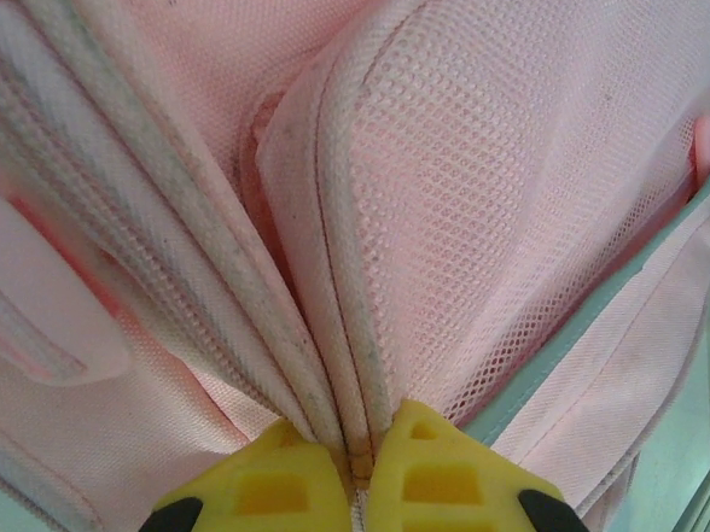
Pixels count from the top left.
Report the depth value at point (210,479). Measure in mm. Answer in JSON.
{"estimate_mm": 68}
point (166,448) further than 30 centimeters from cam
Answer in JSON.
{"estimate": false}
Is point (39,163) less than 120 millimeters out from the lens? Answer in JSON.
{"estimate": true}
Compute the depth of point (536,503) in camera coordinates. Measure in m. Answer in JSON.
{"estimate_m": 0.060}
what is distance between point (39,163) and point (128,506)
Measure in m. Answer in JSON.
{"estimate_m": 0.094}
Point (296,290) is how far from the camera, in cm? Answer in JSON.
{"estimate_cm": 8.4}
